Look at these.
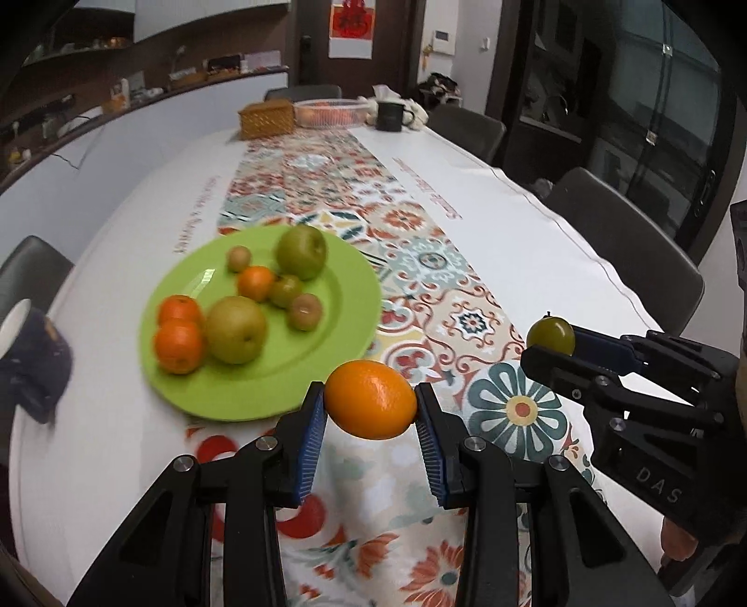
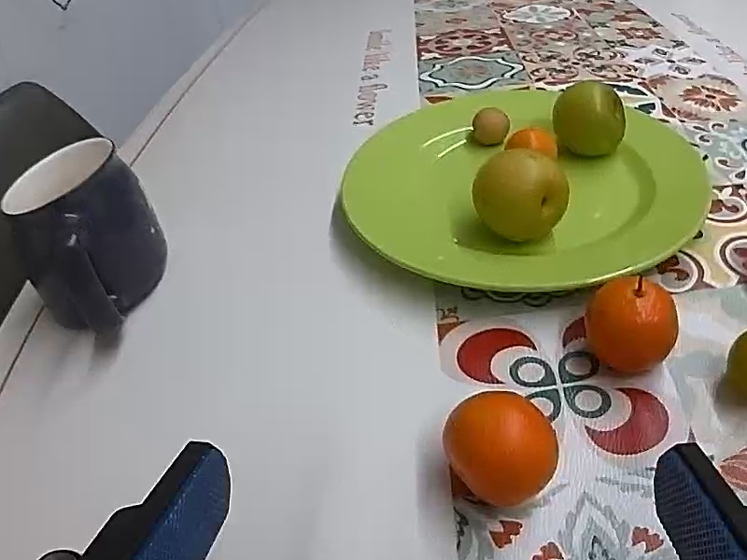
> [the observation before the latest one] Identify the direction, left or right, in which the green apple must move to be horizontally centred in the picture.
Right.
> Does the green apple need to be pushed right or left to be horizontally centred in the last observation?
Left.
